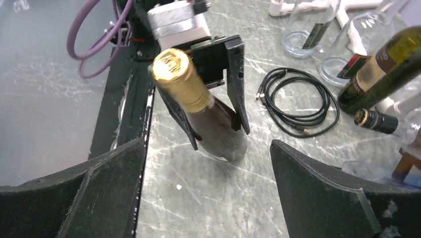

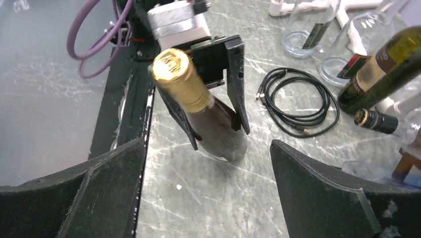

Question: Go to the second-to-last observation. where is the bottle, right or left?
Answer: right

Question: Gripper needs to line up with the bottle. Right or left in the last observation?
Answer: right

